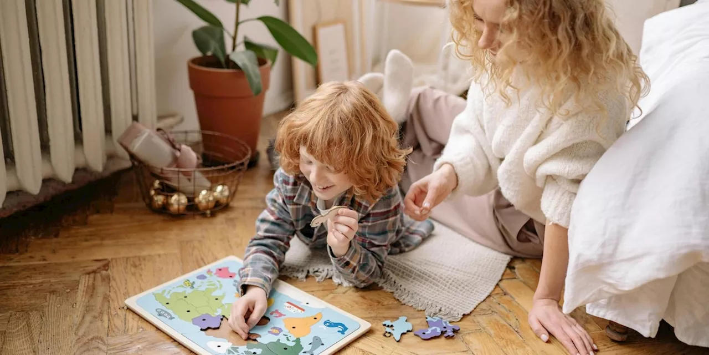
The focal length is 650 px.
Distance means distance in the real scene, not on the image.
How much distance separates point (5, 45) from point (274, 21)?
28.0 inches

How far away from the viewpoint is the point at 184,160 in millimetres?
1562

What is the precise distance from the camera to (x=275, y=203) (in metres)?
1.25

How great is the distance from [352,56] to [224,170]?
2.97ft

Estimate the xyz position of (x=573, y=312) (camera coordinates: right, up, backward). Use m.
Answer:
(0.41, -0.25, -1.20)

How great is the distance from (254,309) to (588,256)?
545 mm

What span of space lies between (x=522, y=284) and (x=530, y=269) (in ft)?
0.21

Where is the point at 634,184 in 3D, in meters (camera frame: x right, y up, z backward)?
(0.43, -0.01, -0.99)

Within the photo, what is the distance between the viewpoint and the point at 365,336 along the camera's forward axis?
3.59 feet

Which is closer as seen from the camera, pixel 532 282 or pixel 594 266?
pixel 594 266

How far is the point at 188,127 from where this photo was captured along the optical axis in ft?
6.56

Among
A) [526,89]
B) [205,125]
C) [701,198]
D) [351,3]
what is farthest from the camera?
[351,3]

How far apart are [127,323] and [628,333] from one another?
868mm

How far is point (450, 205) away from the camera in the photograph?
1499mm

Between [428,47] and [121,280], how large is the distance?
182 cm

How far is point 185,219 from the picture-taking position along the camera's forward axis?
4.90 feet

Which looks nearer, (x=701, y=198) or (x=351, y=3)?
(x=701, y=198)

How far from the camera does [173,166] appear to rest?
1.54 m

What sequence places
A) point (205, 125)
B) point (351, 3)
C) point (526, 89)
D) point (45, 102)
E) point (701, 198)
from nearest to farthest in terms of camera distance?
point (701, 198)
point (526, 89)
point (45, 102)
point (205, 125)
point (351, 3)

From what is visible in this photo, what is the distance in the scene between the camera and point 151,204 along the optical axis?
4.98 ft

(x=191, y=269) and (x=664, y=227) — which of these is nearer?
(x=664, y=227)

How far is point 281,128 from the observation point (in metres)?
1.12

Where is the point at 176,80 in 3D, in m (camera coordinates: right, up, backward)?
(-0.52, 0.29, -1.91)
